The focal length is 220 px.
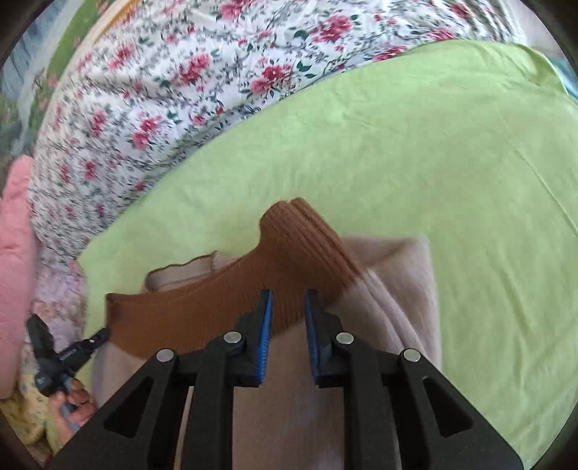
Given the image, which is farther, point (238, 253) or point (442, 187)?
point (238, 253)

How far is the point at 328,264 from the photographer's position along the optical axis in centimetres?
12.8

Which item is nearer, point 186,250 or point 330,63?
point 330,63

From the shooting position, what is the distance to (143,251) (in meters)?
0.338

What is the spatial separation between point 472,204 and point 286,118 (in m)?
0.225

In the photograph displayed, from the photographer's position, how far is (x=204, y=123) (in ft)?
0.826

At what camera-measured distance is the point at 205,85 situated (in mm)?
221

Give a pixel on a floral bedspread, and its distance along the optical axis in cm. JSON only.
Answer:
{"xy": [173, 83], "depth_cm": 21.0}

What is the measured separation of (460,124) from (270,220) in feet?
0.708

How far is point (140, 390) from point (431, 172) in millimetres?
227

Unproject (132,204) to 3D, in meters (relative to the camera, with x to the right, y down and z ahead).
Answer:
(-0.299, -0.065, 0.357)

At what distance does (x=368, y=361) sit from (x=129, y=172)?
389 millimetres

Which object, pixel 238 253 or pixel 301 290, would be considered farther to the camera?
pixel 238 253

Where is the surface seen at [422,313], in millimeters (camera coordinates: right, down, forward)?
(67, 37, 91)

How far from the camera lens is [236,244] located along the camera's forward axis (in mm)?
250

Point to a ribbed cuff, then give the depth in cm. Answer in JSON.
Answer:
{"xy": [299, 231], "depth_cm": 14.8}

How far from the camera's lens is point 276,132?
0.836 ft

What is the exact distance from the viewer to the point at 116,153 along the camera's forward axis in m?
0.258

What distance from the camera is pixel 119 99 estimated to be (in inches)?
8.14
